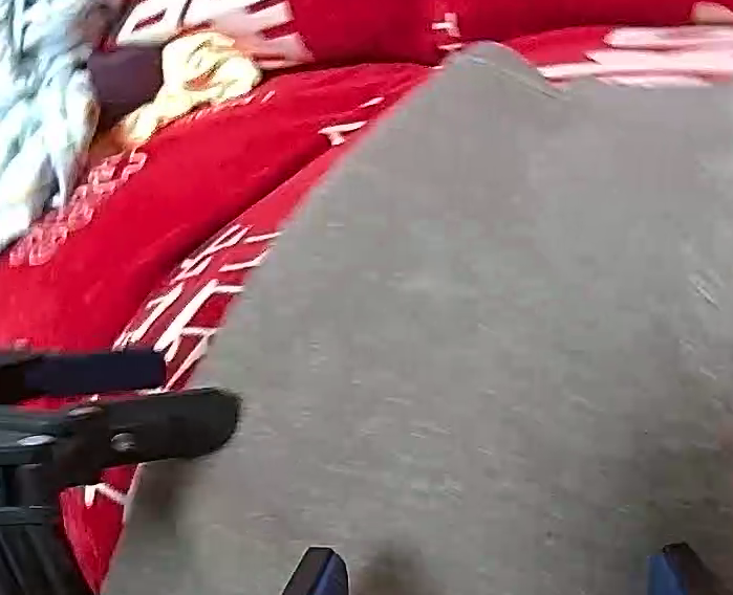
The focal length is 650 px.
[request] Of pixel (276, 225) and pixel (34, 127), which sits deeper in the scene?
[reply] pixel (34, 127)
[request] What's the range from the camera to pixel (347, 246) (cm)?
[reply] 21.3
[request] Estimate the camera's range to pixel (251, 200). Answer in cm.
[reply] 50.1
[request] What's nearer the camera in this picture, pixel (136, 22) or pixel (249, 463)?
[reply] pixel (249, 463)
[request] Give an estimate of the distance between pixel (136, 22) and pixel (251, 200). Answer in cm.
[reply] 52.0
